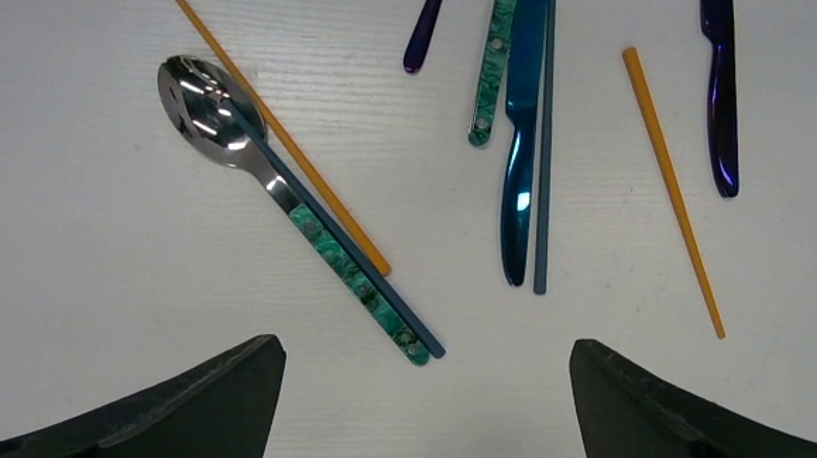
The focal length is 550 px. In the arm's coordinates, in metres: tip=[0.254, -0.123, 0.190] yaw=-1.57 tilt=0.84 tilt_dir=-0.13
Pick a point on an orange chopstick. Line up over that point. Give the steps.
Orange chopstick: at (330, 199)
Where the gripper would land: (395, 299)
Gap right in the image ≈ -0.037 m
Gap up in the image ≈ 0.057 m
Image right, in the arm's axes = (cos(yaw), sin(yaw)) = (cos(-1.57), sin(-1.57)) = (0.001, -1.000)
Image up, in the arm's axes = (-sin(yaw), cos(yaw)) = (1.000, 0.001)
Move = gap right × image right + gap up × image up = -0.037 × (0.001, -1.000) + 0.057 × (1.000, 0.001) = (0.057, 0.037) m
Goal = tip + move = (0.254, -0.123) + (0.057, 0.037) = (0.311, -0.086) m
Distance to move = √(0.057² + 0.037²) = 0.068 m
Lined up to begin with (within 0.02 m)? 0.068 ≥ 0.02, so no
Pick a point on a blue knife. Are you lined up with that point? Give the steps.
Blue knife: at (528, 27)
Where the gripper would land: (395, 299)
Gap right in the image ≈ 0.075 m
Gap up in the image ≈ 0.156 m
Image right, in the arm's axes = (cos(yaw), sin(yaw)) = (cos(-1.57), sin(-1.57)) = (0.001, -1.000)
Image up, in the arm's axes = (-sin(yaw), cos(yaw)) = (1.000, 0.001)
Move = gap right × image right + gap up × image up = 0.075 × (0.001, -1.000) + 0.156 × (1.000, 0.001) = (0.156, -0.075) m
Goal = tip + move = (0.254, -0.123) + (0.156, -0.075) = (0.410, -0.198) m
Distance to move = √(0.156² + (-0.075)²) = 0.173 m
Lined up (within 0.02 m)? 0.173 ≥ 0.02, so no
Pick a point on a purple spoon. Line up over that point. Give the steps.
Purple spoon: at (415, 55)
Where the gripper would land: (395, 299)
Gap right in the image ≈ 0.010 m
Gap up in the image ≈ 0.139 m
Image right, in the arm's axes = (cos(yaw), sin(yaw)) = (cos(-1.57), sin(-1.57)) = (0.001, -1.000)
Image up, in the arm's axes = (-sin(yaw), cos(yaw)) = (1.000, 0.001)
Move = gap right × image right + gap up × image up = 0.010 × (0.001, -1.000) + 0.139 × (1.000, 0.001) = (0.139, -0.010) m
Goal = tip + move = (0.254, -0.123) + (0.139, -0.010) = (0.393, -0.133) m
Distance to move = √(0.139² + (-0.010)²) = 0.139 m
Lined up to begin with (within 0.02 m)? 0.139 ≥ 0.02, so no
